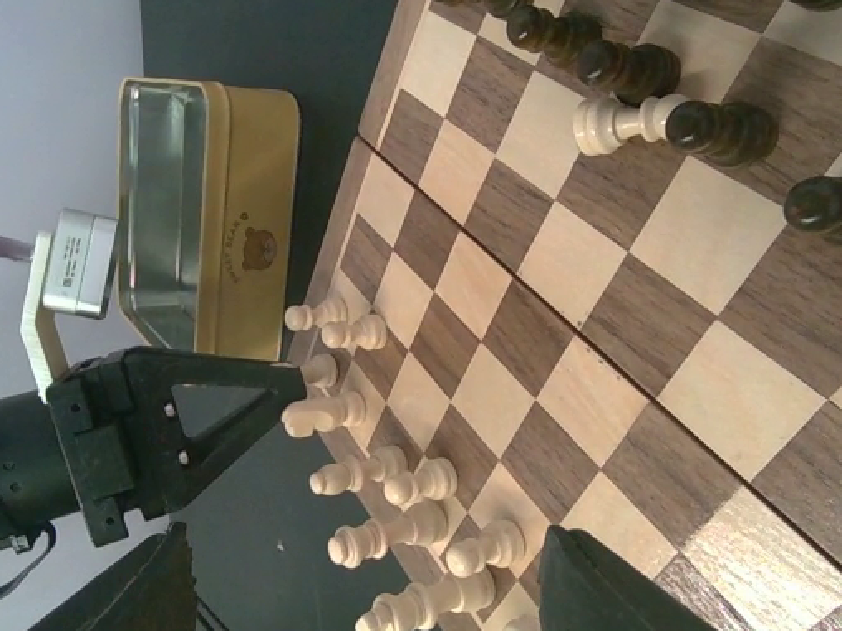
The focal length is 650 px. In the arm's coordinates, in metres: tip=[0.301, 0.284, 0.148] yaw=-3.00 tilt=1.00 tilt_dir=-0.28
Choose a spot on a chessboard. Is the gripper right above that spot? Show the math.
Chessboard: at (640, 363)
Where the gripper would land: (746, 445)
Error right in the picture ≈ -0.029 m
Error up in the picture ≈ 0.017 m
Picture right, in the arm's axes = (cos(yaw), sin(yaw)) = (cos(-3.00), sin(-3.00)) = (-0.990, -0.141)
Picture up, in the arm's axes = (-sin(yaw), cos(yaw)) = (0.141, -0.990)
Move = error right × picture right + error up × picture up = -0.029 × (-0.990, -0.141) + 0.017 × (0.141, -0.990) = (0.031, -0.013) m
Goal = tip + move = (0.301, 0.284) + (0.031, -0.013) = (0.332, 0.271) m
Distance to move = √(0.031² + (-0.013)²) = 0.034 m
Lined up (within 0.02 m)? 0.034 ≥ 0.02, so no
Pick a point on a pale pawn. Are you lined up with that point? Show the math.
Pale pawn: at (499, 544)
Where the gripper would land: (746, 445)
Error right in the picture ≈ -0.074 m
Error up in the picture ≈ -0.050 m
Picture right, in the arm's axes = (cos(yaw), sin(yaw)) = (cos(-3.00), sin(-3.00)) = (-0.990, -0.141)
Picture up, in the arm's axes = (-sin(yaw), cos(yaw)) = (0.141, -0.990)
Move = error right × picture right + error up × picture up = -0.074 × (-0.990, -0.141) + (-0.050) × (0.141, -0.990) = (0.066, 0.060) m
Goal = tip + move = (0.301, 0.284) + (0.066, 0.060) = (0.367, 0.344) m
Distance to move = √(0.066² + 0.060²) = 0.089 m
Lined up (within 0.02 m)? 0.089 ≥ 0.02, so no
